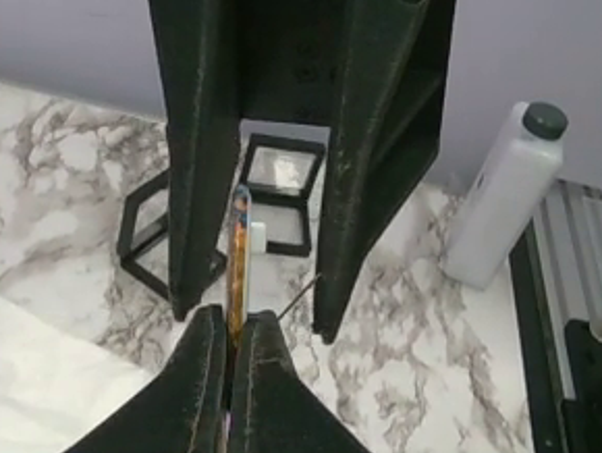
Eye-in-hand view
Query: Point (36,192) — depth?
[A] 72.1 centimeters
[B] 34.5 centimeters
Result: A
Query: I'd like the distance from the camera to point (167,441).
[A] 8.6 centimeters
[B] 18.2 centimeters
[C] 4.1 centimeters
[D] 38.5 centimeters
Result: A
Query: What distance is point (69,427) from the camera at?
[A] 86.2 centimeters
[B] 131.9 centimeters
[C] 56.3 centimeters
Result: C
